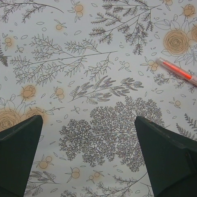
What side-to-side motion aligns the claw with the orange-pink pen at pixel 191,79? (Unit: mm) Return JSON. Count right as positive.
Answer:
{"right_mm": 149}
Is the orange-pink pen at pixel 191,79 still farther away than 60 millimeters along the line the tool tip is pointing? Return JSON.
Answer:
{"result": true}
